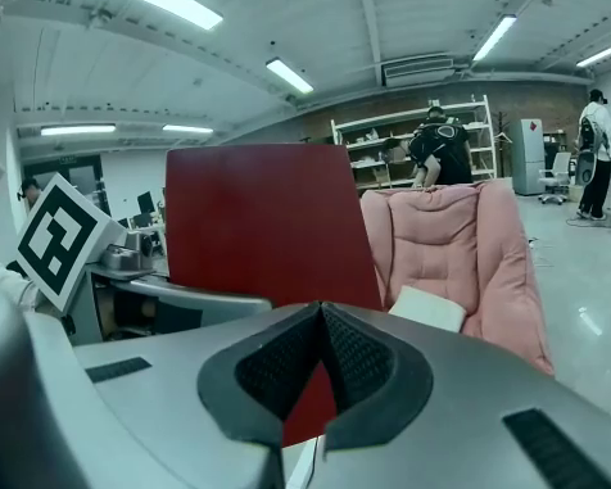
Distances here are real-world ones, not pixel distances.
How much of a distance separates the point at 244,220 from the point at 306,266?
0.193 ft

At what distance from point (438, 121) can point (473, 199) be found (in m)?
1.30

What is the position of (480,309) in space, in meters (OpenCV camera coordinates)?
(0.565, 0.240, 0.495)

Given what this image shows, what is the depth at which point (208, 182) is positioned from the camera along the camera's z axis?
5.29 inches

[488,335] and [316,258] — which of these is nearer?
[316,258]

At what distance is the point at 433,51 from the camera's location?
1797mm

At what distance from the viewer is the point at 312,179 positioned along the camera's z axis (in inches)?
6.26

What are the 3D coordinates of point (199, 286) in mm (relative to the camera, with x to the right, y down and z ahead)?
(-75, 31, 132)

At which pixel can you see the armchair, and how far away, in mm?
(452, 247), 632 mm

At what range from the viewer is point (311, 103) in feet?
11.64

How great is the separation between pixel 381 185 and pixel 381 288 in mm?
2941

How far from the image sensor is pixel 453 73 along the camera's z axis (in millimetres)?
2118

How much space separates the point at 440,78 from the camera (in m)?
2.32

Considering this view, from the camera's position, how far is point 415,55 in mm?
1933

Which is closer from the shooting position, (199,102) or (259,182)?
(259,182)

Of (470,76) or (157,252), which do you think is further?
(157,252)

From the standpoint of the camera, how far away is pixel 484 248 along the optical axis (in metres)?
0.52
